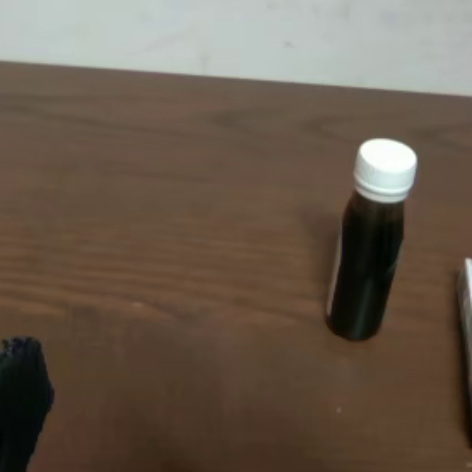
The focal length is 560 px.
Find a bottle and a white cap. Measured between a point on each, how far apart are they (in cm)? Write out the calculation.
Bottle: at (371, 230), depth ~ 28.1 cm
White cap: at (387, 156), depth ~ 27.2 cm
Difference across the image ~ 3.7 cm
Depth difference = 28.1 - 27.2 = 0.9 cm
Total distance = sqrt(difference across the image**2 + depth difference**2) = sqrt(3.7**2 + 0.9**2) = 3.8 cm
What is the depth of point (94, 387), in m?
0.274
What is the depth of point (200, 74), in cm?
60.8
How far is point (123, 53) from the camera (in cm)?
59.2
